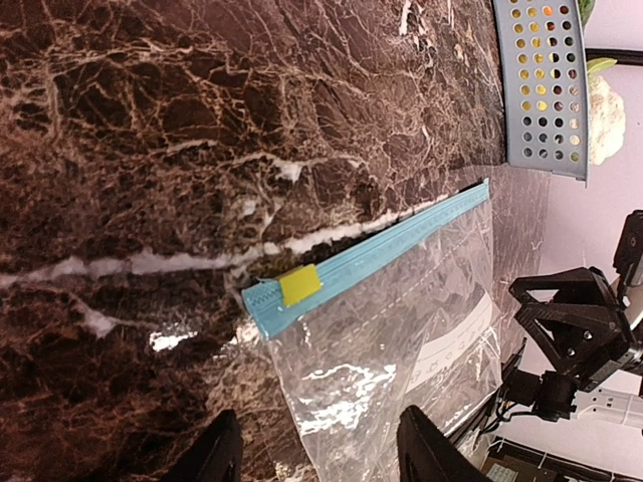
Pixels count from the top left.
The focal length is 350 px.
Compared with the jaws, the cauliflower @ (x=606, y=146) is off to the right.
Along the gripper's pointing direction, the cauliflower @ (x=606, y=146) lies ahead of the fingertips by 24.6 centimeters.
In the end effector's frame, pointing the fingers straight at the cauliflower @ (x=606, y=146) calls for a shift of 33.5 centimeters right and 7.3 centimeters up.
